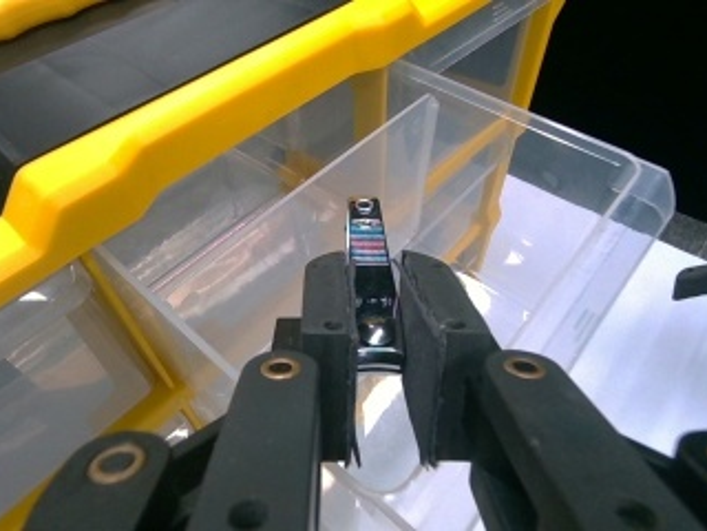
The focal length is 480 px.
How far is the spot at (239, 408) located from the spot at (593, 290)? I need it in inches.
3.7 in.
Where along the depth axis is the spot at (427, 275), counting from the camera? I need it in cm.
9.4 cm.
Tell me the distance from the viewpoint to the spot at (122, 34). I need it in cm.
14.9 cm.
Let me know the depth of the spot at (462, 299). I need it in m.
0.085 m.
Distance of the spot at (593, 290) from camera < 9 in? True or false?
True.
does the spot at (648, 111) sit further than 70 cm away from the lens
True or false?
True.
